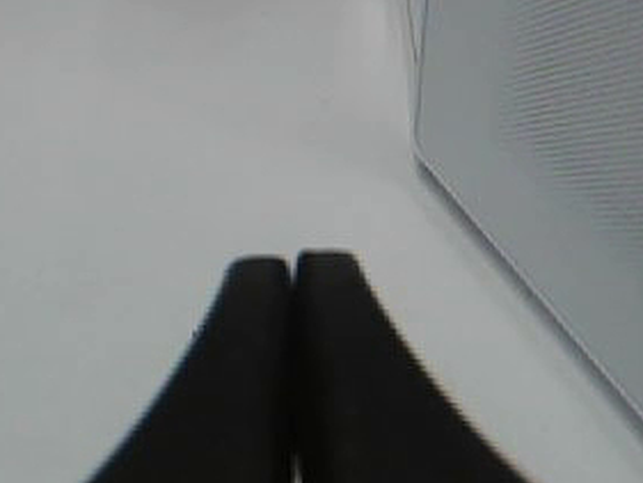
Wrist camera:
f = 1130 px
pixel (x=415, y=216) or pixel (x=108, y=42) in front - Pixel (x=415, y=216)
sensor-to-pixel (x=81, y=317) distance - 40.6 cm
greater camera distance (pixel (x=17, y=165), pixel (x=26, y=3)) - Pixel (x=26, y=3)
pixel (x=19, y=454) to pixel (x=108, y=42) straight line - 21.5 cm
